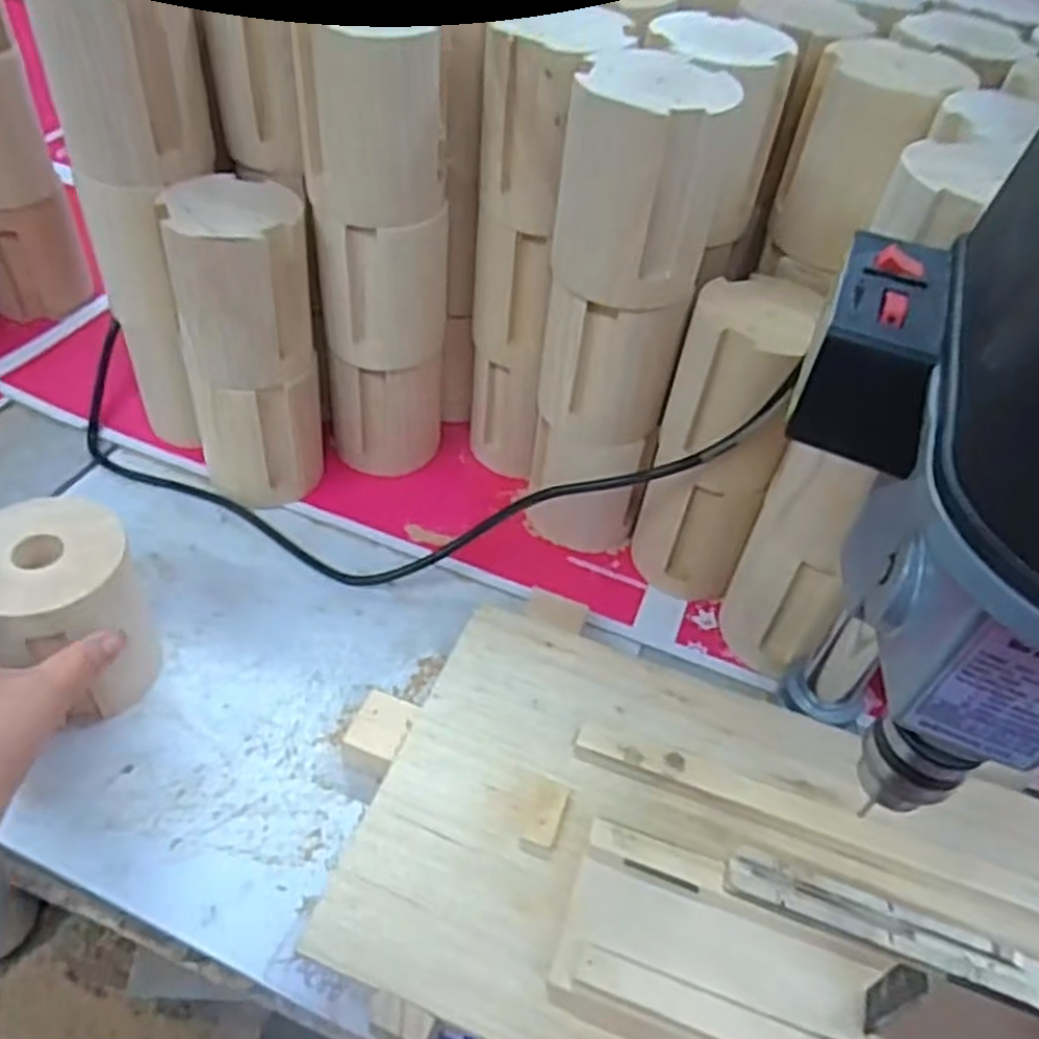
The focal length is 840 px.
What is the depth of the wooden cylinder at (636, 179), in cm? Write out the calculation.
Edges: (664, 50), (606, 307)
Actual span ≈ 13.2 cm
Span in the image = √((664 − 606)² + (307 − 50)²) = 263 px
Depth = focal length × actual span ÷ span in the image = 840 × 13.2 ÷ 263 = 42.2 cm
